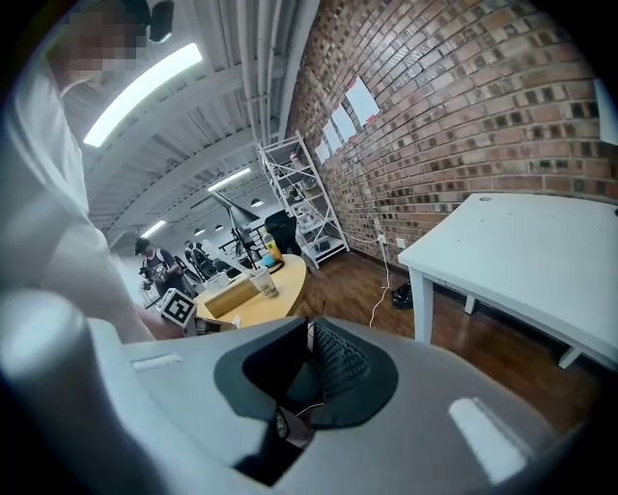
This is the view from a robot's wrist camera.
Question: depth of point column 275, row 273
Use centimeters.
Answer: Approximately 71.3 centimeters.

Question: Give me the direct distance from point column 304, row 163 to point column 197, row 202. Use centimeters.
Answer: About 342.1 centimeters apart.

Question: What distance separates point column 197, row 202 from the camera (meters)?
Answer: The camera is 3.462 meters from point column 197, row 202.

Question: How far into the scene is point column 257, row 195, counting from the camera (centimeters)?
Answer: Approximately 395.1 centimeters.

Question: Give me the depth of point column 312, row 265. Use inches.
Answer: 91.8 inches from the camera.

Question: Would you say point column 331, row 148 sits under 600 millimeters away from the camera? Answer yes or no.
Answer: no

